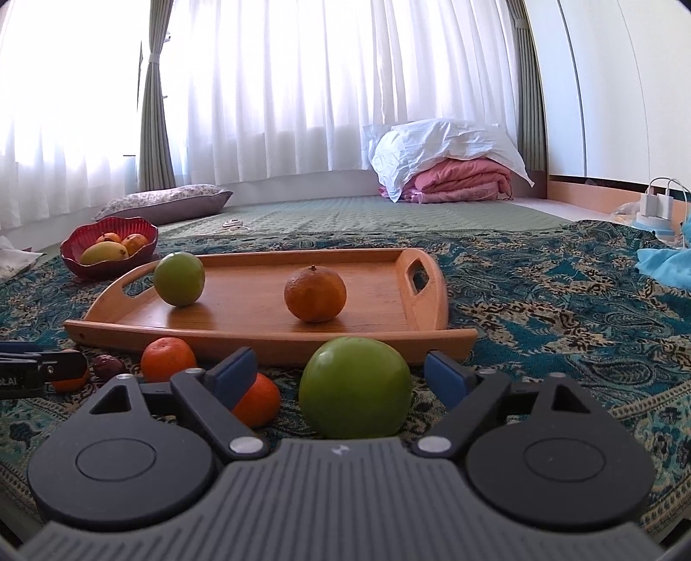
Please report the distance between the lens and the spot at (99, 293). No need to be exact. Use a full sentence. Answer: The photo places the spot at (99, 293) at a depth of 0.4 m.
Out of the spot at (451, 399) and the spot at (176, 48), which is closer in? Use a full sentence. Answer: Out of the spot at (451, 399) and the spot at (176, 48), closest to the camera is the spot at (451, 399).
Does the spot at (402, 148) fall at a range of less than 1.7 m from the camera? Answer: Yes
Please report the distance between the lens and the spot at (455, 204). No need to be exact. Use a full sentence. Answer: From the lens, the spot at (455, 204) is about 1.2 m away.
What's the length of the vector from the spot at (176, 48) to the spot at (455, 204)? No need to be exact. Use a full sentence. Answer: As the crow flies, the spot at (176, 48) to the spot at (455, 204) is 1.9 m.
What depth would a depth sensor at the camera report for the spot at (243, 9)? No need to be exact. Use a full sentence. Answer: The spot at (243, 9) is at a depth of 1.4 m.
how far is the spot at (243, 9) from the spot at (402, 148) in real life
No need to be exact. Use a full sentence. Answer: The 3D distance between the spot at (402, 148) and the spot at (243, 9) comes to 1.4 m.
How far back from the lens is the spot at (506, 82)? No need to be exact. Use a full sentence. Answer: The distance between the lens and the spot at (506, 82) is 1.4 m.
